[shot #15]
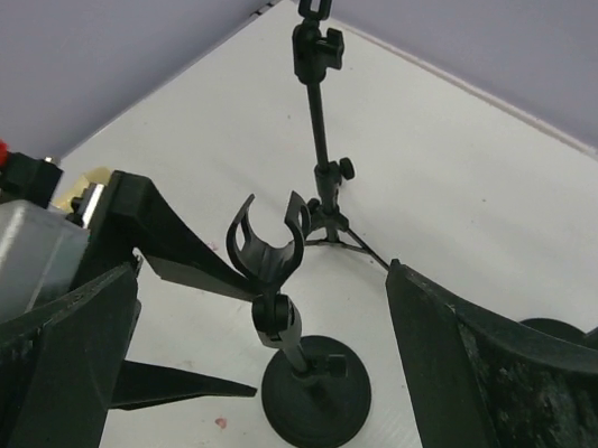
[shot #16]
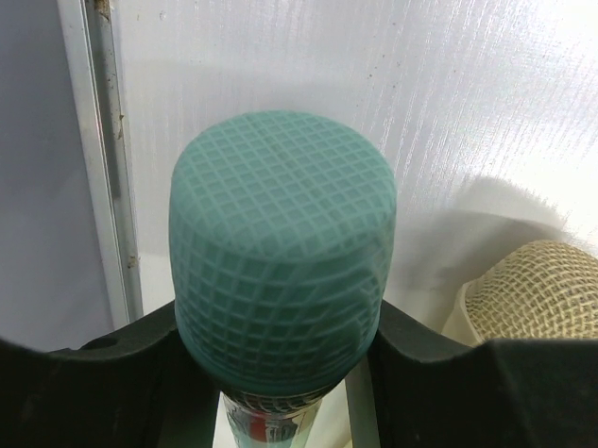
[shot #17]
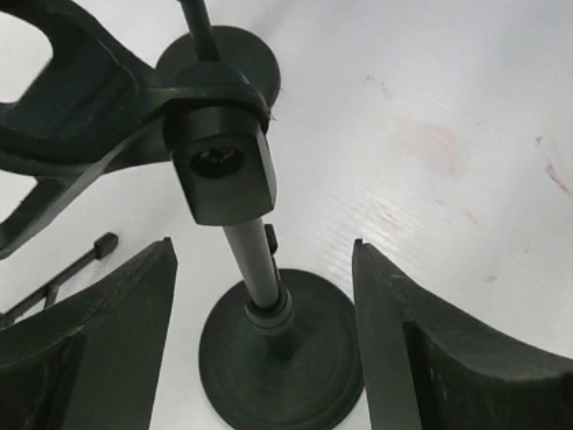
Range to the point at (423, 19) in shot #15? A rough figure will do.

~64 cm.

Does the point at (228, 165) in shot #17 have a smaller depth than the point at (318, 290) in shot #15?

Yes.

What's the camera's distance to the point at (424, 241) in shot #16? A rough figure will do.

~14 cm.

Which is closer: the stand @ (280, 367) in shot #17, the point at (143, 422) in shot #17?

The point at (143, 422) in shot #17.

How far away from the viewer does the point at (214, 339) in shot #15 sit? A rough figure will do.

~51 cm.

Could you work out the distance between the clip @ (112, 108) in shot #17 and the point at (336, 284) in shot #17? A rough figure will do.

~30 cm.

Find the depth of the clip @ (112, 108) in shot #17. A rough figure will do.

~11 cm.

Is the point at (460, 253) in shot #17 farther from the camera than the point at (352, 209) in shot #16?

Yes.

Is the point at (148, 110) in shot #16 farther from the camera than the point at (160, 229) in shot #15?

No.

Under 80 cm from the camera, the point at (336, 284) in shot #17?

Yes.

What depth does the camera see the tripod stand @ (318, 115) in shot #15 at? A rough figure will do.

~34 cm.

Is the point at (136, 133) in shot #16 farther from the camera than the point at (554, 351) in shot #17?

No.

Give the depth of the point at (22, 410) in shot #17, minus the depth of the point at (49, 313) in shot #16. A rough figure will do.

-12 cm.

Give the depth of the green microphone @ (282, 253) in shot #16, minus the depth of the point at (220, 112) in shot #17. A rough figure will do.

-5 cm.

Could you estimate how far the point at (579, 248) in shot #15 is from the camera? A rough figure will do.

~51 cm.

